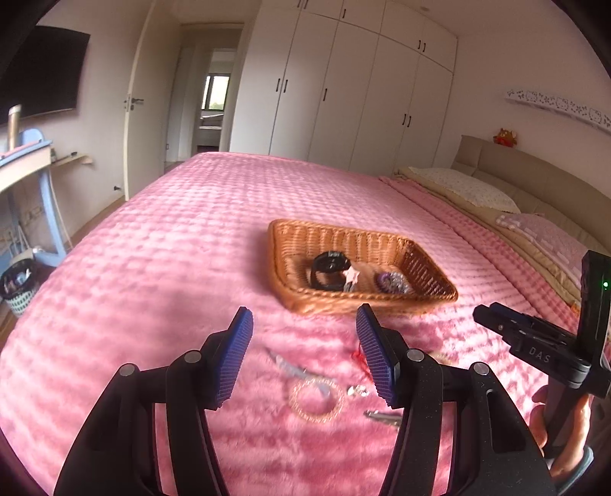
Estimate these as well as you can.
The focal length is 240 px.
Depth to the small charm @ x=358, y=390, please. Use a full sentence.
Measured from the camera, the small charm @ x=358, y=390 is 0.21 metres away.
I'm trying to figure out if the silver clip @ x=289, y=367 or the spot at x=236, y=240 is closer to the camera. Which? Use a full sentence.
Between the silver clip @ x=289, y=367 and the spot at x=236, y=240, the one closer to the camera is the silver clip @ x=289, y=367.
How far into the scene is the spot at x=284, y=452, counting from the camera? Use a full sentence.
The camera sees the spot at x=284, y=452 at a depth of 0.14 metres.
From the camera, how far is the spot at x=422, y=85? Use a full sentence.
Looking through the camera, the spot at x=422, y=85 is about 1.72 metres away.
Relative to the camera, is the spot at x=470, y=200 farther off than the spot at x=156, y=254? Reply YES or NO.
YES
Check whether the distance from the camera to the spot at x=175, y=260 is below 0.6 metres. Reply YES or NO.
YES
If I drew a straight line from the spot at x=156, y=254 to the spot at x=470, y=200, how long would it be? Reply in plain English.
Straight-line distance, the spot at x=156, y=254 to the spot at x=470, y=200: 1.29 metres.
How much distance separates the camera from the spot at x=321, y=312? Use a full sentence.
Judging by eye, the spot at x=321, y=312 is 0.29 metres from the camera.
